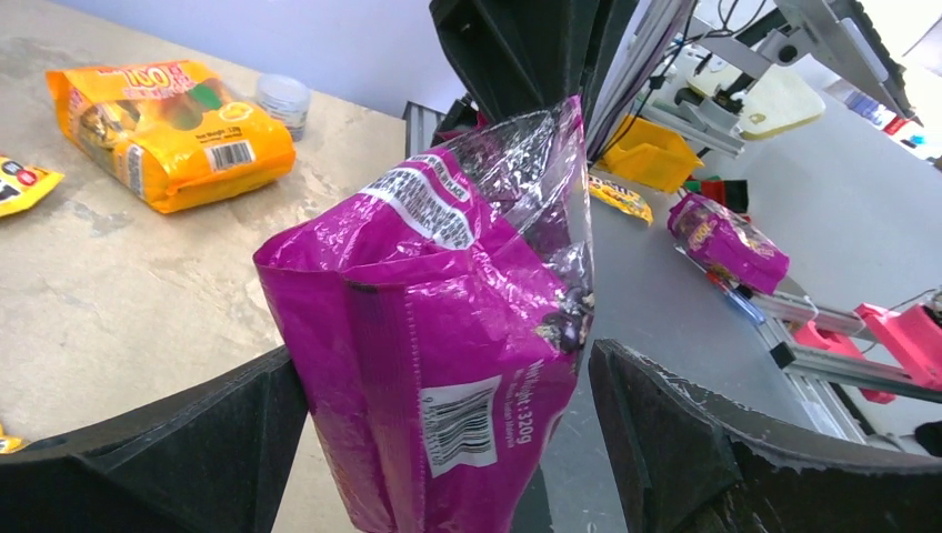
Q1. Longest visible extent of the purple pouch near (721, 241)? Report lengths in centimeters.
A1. 18.7 cm.

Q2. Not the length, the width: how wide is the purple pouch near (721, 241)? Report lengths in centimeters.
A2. 8.7 cm.

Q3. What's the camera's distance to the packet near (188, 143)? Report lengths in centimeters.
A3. 39.2 cm.

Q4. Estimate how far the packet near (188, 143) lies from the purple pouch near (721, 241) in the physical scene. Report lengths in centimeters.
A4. 64.3 cm.

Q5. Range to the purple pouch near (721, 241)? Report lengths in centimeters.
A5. 66.3 cm.

